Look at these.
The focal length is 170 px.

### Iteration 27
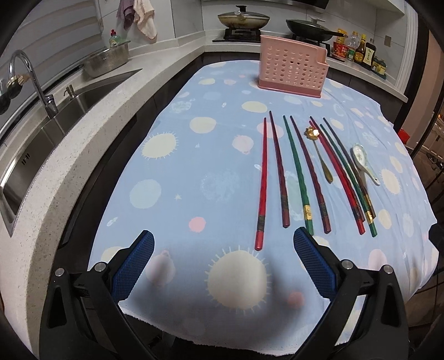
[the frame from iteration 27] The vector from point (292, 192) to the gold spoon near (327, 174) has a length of 0.072 m.

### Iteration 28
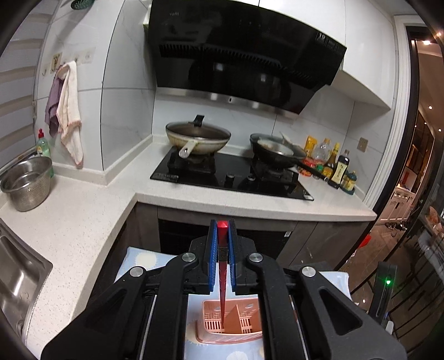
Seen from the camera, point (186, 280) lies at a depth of 0.066 m.
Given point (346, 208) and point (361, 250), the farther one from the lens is point (361, 250).

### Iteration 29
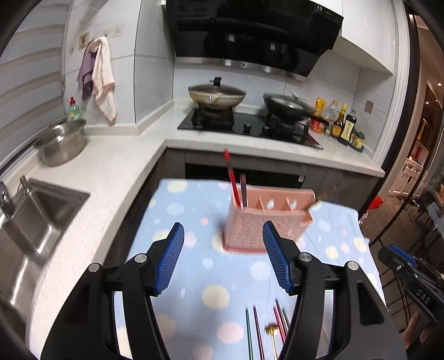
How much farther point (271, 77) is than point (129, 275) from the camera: 0.944 m.
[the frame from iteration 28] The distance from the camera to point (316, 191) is 0.859 m.
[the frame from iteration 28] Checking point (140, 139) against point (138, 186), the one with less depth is point (138, 186).

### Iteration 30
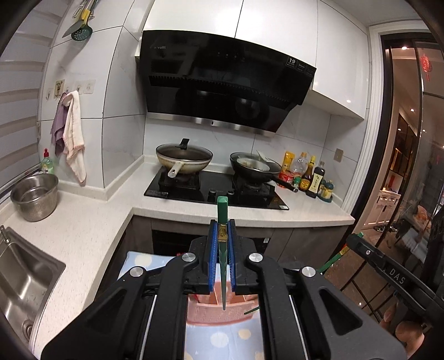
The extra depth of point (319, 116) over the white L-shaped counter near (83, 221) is 0.731 m.
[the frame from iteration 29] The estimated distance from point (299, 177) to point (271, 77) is 0.738 m.
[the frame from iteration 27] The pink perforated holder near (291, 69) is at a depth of 0.333 m.
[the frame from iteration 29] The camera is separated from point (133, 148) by 0.580 m.
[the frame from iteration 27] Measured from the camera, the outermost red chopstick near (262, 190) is 0.211 m away.
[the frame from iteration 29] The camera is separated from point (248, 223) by 0.303 m.
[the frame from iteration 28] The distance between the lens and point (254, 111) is 1.013 m.
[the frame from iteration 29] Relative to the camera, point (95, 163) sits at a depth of 0.473 m.
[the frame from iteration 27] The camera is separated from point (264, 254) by 0.165 m.
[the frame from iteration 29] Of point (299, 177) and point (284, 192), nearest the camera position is point (284, 192).
